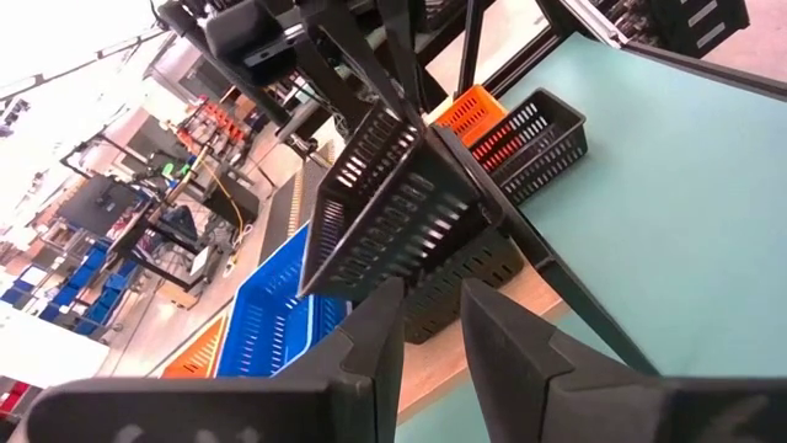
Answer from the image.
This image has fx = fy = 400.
1. Which ways, and how much each, should the gripper shift so its fingertips land on the orange basket at (x=192, y=364) (inches)? Tell me briefly.
8.9in left, 8.8in down and 9.6in forward.
2. By how much should the gripper move forward to bring its tips level with the blue basket at (x=279, y=324) (inches)? Tell me briefly.
Looks like 9.1in.
3. Which one, up or down in the camera frame, makes the tool point straight at the blue basket at (x=279, y=324)? Answer in a sentence.
I'd say down.
4. Is the blue basket at (x=279, y=324) positioned to the left or right of the gripper in this frame? Tell me briefly.
Hmm, left.
